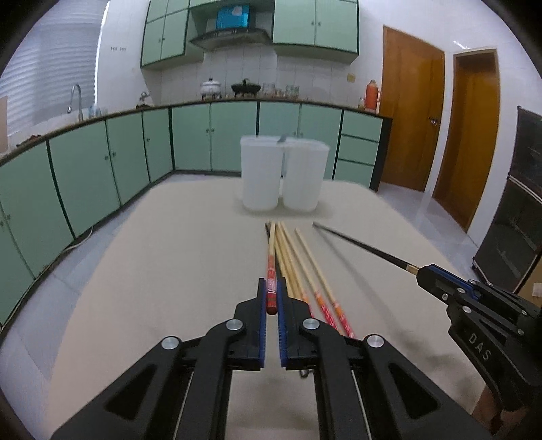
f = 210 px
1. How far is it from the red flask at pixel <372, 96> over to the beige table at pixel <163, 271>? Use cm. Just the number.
210.9
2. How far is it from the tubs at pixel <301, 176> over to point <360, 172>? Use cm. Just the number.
167.3
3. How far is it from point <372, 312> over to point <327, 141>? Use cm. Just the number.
175.0
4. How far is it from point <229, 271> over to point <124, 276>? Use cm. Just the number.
14.2
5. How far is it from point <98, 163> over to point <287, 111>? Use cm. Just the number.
155.2
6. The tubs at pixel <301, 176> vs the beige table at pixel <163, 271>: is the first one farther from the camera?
Yes
